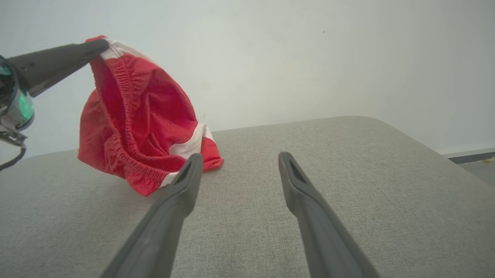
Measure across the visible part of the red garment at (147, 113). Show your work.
Physical size ≈ 14.5 cm
Opposite edges: (114, 174), (169, 76)
Size in pixels = √((169 − 114)² + (174 − 76)²) = 112 px
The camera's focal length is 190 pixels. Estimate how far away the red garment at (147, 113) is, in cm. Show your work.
Distance = focal length × physical size ÷ size in pixels = 190 × 14.5 ÷ 112 = 24.6 cm
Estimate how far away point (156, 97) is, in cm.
24.5
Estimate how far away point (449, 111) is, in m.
0.65
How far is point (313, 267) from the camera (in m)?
0.07
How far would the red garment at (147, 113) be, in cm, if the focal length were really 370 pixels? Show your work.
Distance = focal length × physical size ÷ size in pixels = 370 × 14.5 ÷ 112 = 47.9 cm
